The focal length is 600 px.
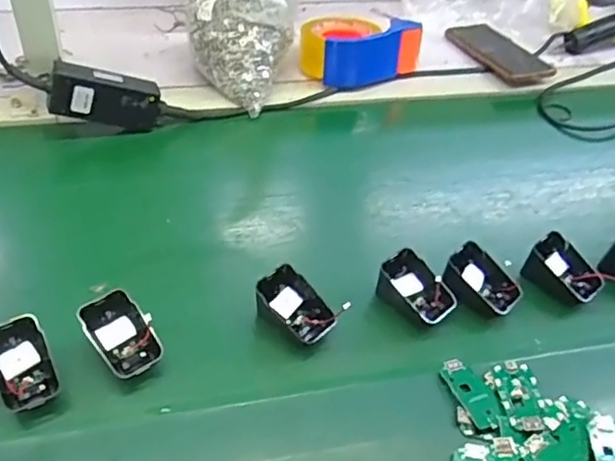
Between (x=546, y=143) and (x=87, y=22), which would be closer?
(x=546, y=143)

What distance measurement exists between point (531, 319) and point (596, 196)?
0.238 metres

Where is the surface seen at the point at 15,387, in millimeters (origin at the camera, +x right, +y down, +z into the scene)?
(-221, 118, 433)

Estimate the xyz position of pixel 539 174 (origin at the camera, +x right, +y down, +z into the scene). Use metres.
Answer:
(0.272, -0.063, 0.739)

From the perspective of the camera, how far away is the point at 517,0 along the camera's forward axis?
3.499 ft

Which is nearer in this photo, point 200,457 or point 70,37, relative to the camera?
point 200,457

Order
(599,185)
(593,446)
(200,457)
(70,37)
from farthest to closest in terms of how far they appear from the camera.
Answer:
(70,37)
(599,185)
(593,446)
(200,457)

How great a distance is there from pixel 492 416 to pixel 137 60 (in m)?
0.638

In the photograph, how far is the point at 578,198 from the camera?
0.712 meters

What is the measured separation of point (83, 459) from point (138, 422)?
4.7 cm

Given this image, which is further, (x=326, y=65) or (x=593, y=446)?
(x=326, y=65)

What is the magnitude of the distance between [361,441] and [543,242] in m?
0.275

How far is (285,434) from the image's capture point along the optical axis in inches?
17.20

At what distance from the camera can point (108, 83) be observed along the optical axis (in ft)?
2.127

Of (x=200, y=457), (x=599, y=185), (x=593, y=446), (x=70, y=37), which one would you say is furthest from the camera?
(x=70, y=37)

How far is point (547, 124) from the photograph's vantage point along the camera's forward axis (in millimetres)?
819

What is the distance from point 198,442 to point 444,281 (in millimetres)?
265

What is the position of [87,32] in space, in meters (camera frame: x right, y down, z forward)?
(-0.315, -0.280, 0.865)

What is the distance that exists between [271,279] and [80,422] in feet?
0.629

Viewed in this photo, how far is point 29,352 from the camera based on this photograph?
1.468 ft

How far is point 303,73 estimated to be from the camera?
32.83 inches

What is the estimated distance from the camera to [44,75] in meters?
0.644

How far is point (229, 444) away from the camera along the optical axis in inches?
16.85
